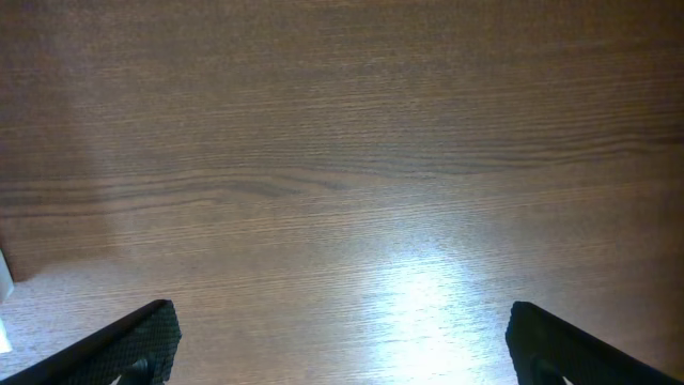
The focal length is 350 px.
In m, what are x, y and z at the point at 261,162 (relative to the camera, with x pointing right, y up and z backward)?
(-0.060, 0.023, -0.271)

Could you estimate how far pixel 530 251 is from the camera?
31.8 centimetres

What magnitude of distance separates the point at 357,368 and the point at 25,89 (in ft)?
1.15

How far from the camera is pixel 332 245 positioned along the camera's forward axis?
29.5 cm

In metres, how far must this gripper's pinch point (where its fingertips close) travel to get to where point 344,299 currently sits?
0.22

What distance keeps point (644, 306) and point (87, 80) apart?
0.54m

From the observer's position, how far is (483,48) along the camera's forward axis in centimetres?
26.7

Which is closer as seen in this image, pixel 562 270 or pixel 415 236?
pixel 415 236

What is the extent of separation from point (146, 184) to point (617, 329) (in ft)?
1.53

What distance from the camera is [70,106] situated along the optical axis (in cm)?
24.6

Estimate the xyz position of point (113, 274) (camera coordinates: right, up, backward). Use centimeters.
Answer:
(-18.4, -6.8, -28.1)

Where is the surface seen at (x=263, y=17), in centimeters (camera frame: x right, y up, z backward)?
(-5.3, 12.3, -24.5)

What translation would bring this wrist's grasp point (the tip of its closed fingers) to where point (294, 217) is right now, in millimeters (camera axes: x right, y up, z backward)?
(-36, 13, -191)

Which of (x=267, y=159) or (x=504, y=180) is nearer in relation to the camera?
(x=267, y=159)

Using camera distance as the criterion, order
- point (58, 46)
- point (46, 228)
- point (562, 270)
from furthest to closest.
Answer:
point (562, 270)
point (46, 228)
point (58, 46)

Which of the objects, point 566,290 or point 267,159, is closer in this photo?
point 267,159

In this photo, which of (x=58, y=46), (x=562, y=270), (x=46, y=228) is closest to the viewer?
(x=58, y=46)

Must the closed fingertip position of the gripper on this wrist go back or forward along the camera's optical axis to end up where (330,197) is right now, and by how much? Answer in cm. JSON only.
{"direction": "forward", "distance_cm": 18.9}

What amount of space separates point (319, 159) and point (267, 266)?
101 millimetres

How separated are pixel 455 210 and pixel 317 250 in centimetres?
12.4

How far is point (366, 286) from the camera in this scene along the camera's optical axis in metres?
0.31

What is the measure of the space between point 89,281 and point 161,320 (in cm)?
25.4

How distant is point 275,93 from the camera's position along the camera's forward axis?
10.19 inches

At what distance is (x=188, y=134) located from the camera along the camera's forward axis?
0.26 meters

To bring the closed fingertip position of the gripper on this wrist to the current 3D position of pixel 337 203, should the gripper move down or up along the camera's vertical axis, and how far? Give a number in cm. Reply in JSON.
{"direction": "up", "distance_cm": 2.5}

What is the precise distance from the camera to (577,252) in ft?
1.06

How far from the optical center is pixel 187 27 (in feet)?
0.79
